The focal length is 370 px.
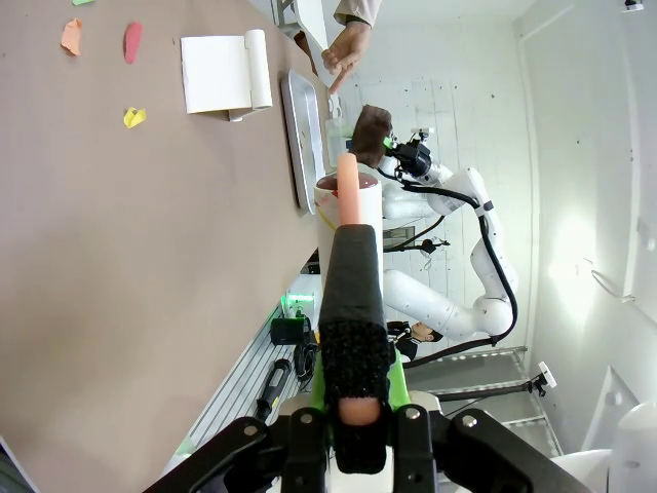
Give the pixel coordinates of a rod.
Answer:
[354, 307]

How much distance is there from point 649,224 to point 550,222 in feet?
5.21

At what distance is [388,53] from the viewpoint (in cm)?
354.8

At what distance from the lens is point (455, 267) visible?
12.962 feet

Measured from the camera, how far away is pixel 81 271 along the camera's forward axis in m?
0.25

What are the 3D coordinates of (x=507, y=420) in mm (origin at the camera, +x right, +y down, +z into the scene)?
(1793, 1687, 3174)

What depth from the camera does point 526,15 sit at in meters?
2.81

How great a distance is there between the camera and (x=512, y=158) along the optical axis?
138.80 inches

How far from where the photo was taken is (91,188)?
26.0 centimetres

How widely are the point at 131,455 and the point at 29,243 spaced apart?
201 millimetres

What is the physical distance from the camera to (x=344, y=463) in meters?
0.11

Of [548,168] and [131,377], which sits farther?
[548,168]

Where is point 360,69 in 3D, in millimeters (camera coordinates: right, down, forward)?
(346, -1955, 3660)

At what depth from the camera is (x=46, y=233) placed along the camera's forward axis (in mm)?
212

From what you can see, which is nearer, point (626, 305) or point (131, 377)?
point (131, 377)

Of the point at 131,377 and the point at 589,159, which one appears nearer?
the point at 131,377

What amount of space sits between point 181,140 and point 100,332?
0.791ft

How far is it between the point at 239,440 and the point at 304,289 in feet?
3.56
